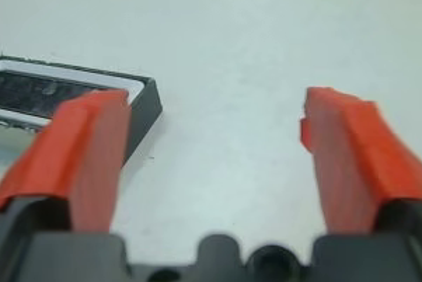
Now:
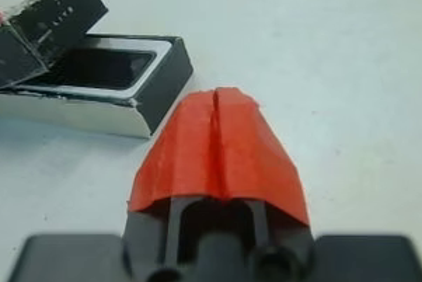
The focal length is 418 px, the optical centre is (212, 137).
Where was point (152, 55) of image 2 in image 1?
[124, 93]
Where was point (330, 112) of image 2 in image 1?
[285, 167]
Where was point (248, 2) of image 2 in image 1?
[216, 45]
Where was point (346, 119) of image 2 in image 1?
[299, 175]
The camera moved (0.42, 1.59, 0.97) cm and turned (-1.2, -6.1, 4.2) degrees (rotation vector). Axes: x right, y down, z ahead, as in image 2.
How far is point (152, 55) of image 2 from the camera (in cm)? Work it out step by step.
Match in image 1: (124, 93)
Lens distortion: small
Corrected for the turn = (124, 93) rotated by (1.2, 6.1, -4.2) degrees = (166, 90)
Parallax in y = 90 - 55 = 35 px
Pixels from centre = 90 - 137 = -47 px
Depth = (focal length · move down - pixels from centre · move ahead) / parallax = (418 · 1.59 - (-47) · 0.97) / 35 = (664.62 - (-45.59)) / 35 = 710.21 / 35 = 20.3 cm
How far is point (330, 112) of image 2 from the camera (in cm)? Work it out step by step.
Match in image 1: (285, 167)
Lens distortion: small
Corrected for the turn = (285, 167) rotated by (1.2, 6.1, -4.2) degrees = (334, 152)
Parallax in y = 152 - 112 = 40 px
Pixels from centre = 152 - 137 = 15 px
Depth = (focal length · move down - pixels from centre · move ahead) / parallax = (418 · 1.59 - 15 · 0.97) / 40 = (664.62 - 14.55) / 40 = 650.07 / 40 = 16.3 cm
